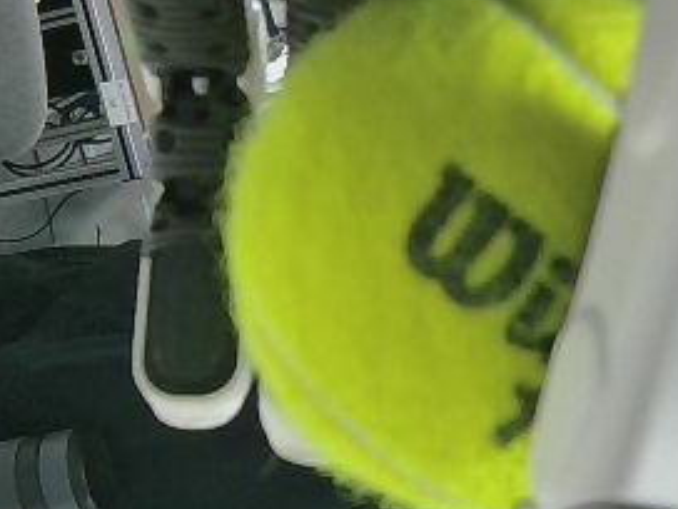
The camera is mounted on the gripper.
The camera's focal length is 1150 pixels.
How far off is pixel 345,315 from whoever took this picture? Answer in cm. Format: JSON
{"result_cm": 10.2}
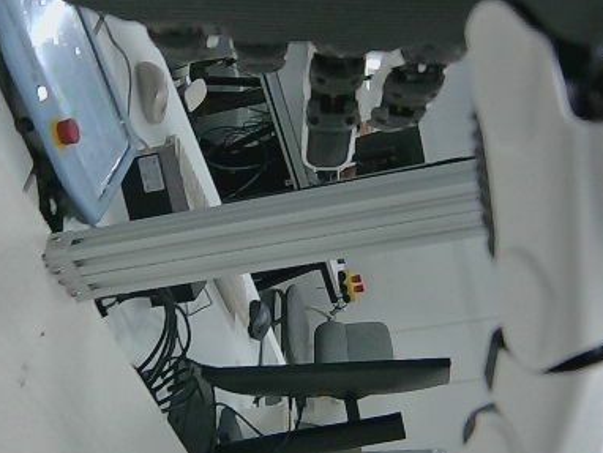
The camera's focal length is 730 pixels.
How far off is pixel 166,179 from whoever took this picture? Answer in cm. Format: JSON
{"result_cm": 98.1}
